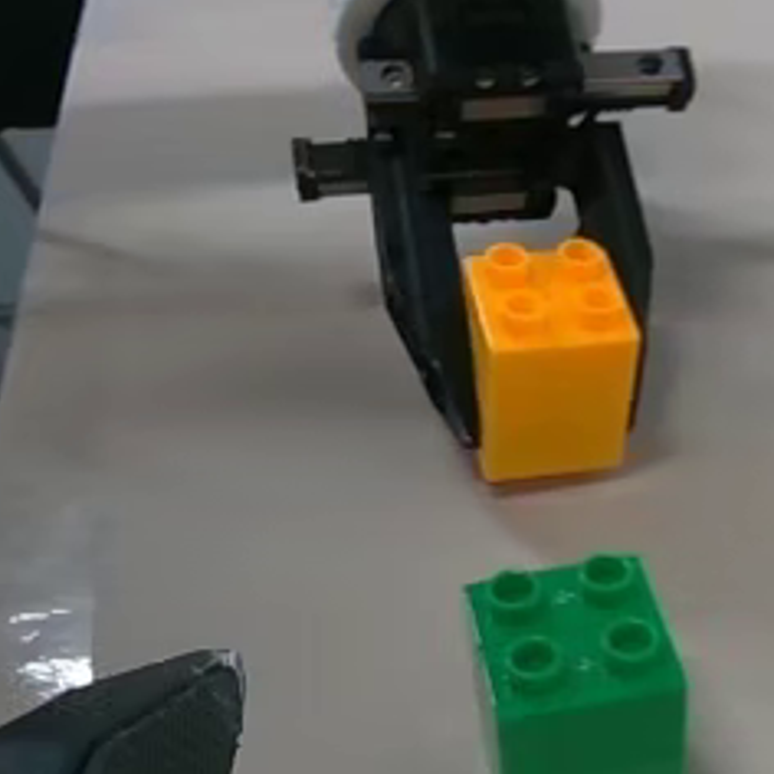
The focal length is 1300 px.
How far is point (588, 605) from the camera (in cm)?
20.7
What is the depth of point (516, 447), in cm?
27.2
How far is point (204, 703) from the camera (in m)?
0.092
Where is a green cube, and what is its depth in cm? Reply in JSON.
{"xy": [572, 641], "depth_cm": 20.3}
